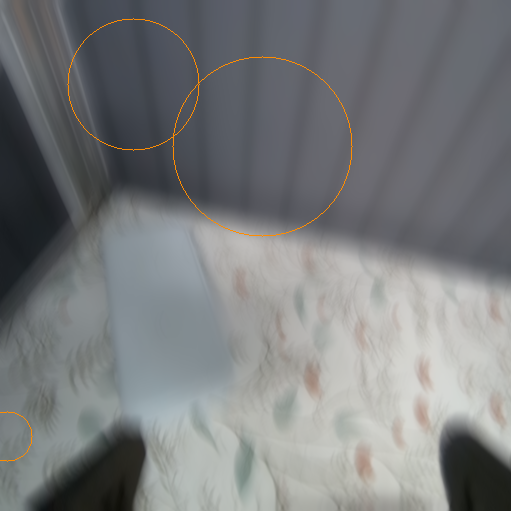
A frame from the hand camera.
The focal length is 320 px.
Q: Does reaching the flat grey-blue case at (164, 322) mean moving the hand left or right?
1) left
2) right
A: 1
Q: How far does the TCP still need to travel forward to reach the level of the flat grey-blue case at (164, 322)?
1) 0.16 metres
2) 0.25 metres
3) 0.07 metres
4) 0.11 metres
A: 1
